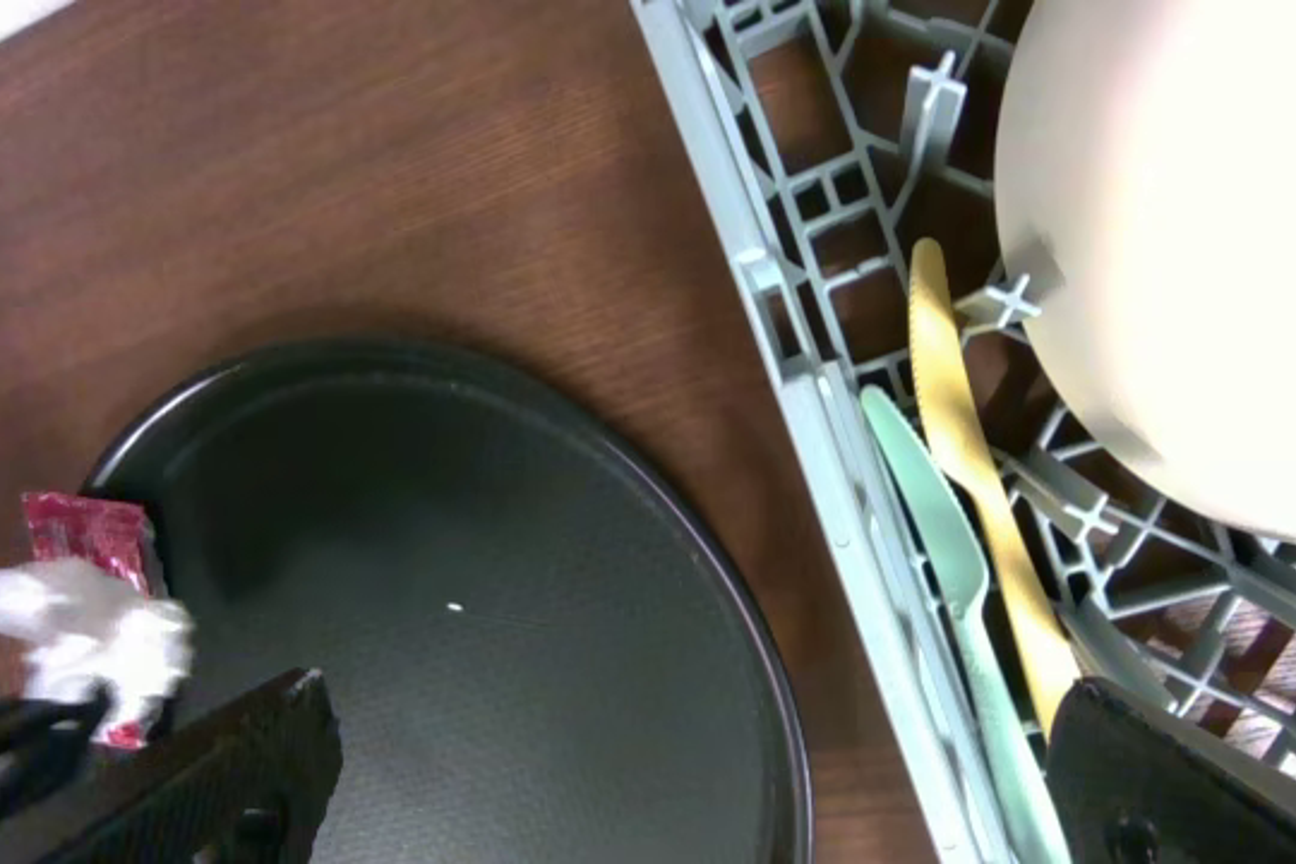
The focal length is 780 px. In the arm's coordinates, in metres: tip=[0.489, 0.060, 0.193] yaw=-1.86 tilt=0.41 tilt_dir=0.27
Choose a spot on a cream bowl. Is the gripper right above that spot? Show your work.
Cream bowl: pixel (1254, 241)
Going straight down, the gripper lands at: (818, 482)
Gap right in the image ≈ 0.096 m
Gap up in the image ≈ 0.068 m
Image right, in the arm's axes = (cos(yaw), sin(yaw)) = (cos(-1.86), sin(-1.86)) = (-0.285, -0.958)
Image up, in the arm's axes = (-sin(yaw), cos(yaw)) = (0.958, -0.285)
Move = gap right × image right + gap up × image up = 0.096 × (-0.285, -0.958) + 0.068 × (0.958, -0.285) = (0.038, -0.111) m
Goal = tip + move = (0.489, 0.060) + (0.038, -0.111) = (0.527, -0.051) m
Length of the move = √(0.038² + (-0.111)²) = 0.117 m
Lined up (within 0.02 m)? 0.117 ≥ 0.02, so no
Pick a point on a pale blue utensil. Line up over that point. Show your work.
Pale blue utensil: pixel (949, 548)
Going straight down, the gripper lands at: (818, 482)
Gap right in the image ≈ 0.044 m
Gap up in the image ≈ -0.016 m
Image right, in the arm's axes = (cos(yaw), sin(yaw)) = (cos(-1.86), sin(-1.86)) = (-0.285, -0.958)
Image up, in the arm's axes = (-sin(yaw), cos(yaw)) = (0.958, -0.285)
Move = gap right × image right + gap up × image up = 0.044 × (-0.285, -0.958) + (-0.016) × (0.958, -0.285) = (-0.028, -0.038) m
Goal = tip + move = (0.489, 0.060) + (-0.028, -0.038) = (0.461, 0.022) m
Length of the move = √((-0.028)² + (-0.038)²) = 0.047 m
Already lined up (within 0.02 m)? 0.047 ≥ 0.02, so no
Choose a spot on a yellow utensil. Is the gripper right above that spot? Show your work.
Yellow utensil: pixel (978, 457)
Going straight down, the gripper lands at: (818, 482)
Gap right in the image ≈ 0.052 m
Gap up in the image ≈ 0.013 m
Image right, in the arm's axes = (cos(yaw), sin(yaw)) = (cos(-1.86), sin(-1.86)) = (-0.285, -0.958)
Image up, in the arm's axes = (-sin(yaw), cos(yaw)) = (0.958, -0.285)
Move = gap right × image right + gap up × image up = 0.052 × (-0.285, -0.958) + 0.013 × (0.958, -0.285) = (-0.002, -0.054) m
Goal = tip + move = (0.489, 0.060) + (-0.002, -0.054) = (0.487, 0.006) m
Length of the move = √((-0.002)² + (-0.054)²) = 0.054 m
Lined up (within 0.02 m)? 0.054 ≥ 0.02, so no
